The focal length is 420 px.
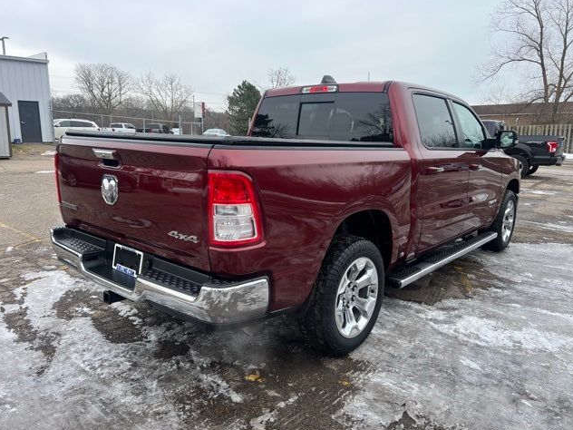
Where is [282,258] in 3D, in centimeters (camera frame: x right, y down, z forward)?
(-2, 24, 236)

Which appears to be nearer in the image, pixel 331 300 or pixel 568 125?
pixel 331 300

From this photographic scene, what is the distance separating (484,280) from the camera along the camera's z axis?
15.2ft

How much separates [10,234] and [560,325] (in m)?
6.79

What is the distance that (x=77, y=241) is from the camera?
3.15m

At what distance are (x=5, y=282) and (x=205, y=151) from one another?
334 centimetres

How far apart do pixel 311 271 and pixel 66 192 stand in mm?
2054

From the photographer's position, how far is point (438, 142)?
12.8 ft

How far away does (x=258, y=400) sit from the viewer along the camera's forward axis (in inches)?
99.2

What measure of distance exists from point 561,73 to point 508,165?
97.9 ft

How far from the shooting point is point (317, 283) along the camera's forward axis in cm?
273

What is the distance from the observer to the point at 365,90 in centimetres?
366

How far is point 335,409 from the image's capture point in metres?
2.45

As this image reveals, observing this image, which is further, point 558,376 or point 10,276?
point 10,276

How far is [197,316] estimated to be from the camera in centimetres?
222

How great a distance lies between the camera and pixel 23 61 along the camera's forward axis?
2480 cm

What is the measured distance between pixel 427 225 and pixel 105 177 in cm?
265

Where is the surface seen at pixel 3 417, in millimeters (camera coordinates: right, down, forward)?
(-1575, 1126, 2332)

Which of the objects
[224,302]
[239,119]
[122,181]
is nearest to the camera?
[224,302]

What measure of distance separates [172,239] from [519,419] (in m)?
2.24

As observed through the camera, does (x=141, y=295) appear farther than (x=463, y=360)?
No

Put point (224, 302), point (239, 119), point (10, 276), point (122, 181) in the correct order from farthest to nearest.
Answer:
point (239, 119) > point (10, 276) > point (122, 181) > point (224, 302)

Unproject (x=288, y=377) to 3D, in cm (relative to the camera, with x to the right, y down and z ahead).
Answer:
(2, 107, 276)
